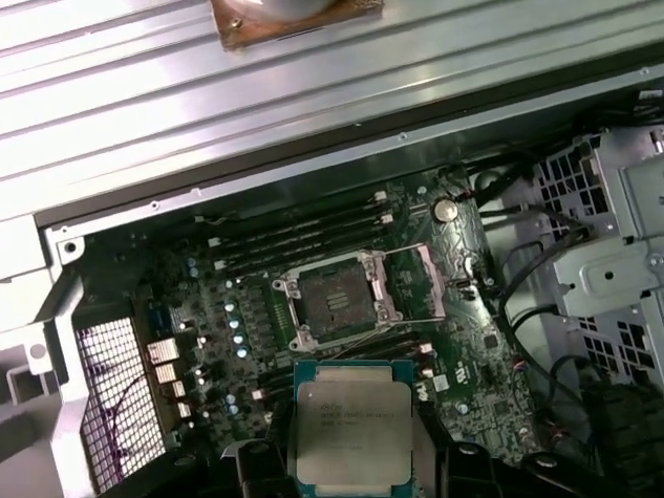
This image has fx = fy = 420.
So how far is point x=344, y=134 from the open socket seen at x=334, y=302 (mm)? Just about 181 millimeters.
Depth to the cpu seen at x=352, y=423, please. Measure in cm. 15.2 centimeters or so.
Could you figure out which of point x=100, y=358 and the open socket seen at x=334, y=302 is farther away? That would be the open socket seen at x=334, y=302.
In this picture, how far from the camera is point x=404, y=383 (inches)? Maybe 6.0 inches.
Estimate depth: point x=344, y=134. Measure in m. It's about 0.221 meters away.
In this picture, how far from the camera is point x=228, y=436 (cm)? 36.2 centimeters from the camera.
